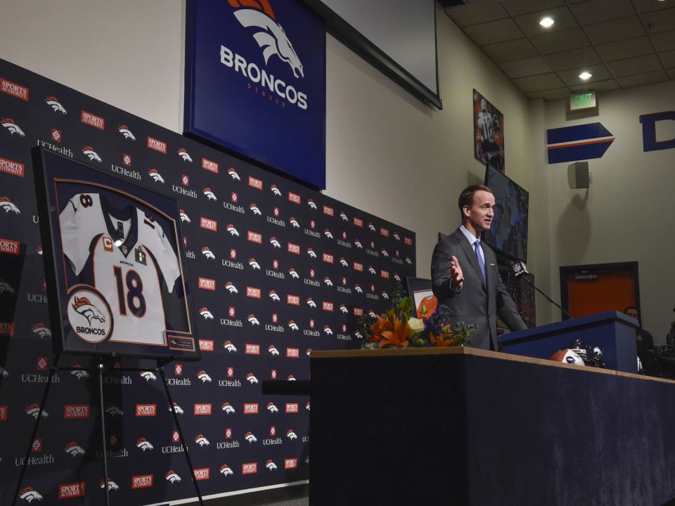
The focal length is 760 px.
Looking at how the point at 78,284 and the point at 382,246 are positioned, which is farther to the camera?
the point at 382,246

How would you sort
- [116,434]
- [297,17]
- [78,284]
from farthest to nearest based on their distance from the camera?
[297,17], [116,434], [78,284]

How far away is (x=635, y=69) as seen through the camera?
9.26m

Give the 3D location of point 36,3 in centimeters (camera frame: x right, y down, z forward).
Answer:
(-133, -110, 340)

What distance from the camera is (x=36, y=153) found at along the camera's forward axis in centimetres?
265

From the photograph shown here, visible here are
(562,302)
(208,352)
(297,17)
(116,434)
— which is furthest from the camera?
(562,302)

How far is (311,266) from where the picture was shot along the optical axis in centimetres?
518

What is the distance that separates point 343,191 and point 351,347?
1.19 metres

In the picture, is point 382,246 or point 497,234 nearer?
point 382,246

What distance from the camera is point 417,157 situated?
709 cm

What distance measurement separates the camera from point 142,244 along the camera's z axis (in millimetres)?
3053

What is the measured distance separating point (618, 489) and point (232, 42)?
132 inches

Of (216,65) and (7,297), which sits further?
(216,65)

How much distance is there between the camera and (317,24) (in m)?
5.53

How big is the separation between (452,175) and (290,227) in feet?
10.7

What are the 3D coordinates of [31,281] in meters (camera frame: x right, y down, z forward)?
(-1.26, 0.12, 3.17)

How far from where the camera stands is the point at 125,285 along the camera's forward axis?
9.50 feet

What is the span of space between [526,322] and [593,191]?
234 cm

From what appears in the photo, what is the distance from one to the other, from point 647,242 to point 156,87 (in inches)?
292

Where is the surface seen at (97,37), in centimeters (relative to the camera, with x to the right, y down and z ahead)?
(-116, -104, 372)

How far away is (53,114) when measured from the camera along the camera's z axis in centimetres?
337

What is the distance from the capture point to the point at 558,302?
9.81 meters

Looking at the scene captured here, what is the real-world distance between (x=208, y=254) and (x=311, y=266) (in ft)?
3.72
